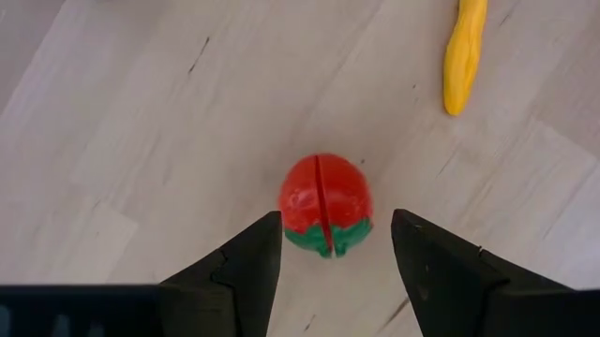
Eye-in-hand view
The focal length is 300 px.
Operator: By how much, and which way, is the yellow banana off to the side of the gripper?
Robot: 6.7 cm right
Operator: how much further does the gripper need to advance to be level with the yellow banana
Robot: 5.9 cm
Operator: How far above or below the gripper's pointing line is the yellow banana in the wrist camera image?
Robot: 5.9 cm up
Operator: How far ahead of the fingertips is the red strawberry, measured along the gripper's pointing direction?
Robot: 1.1 cm
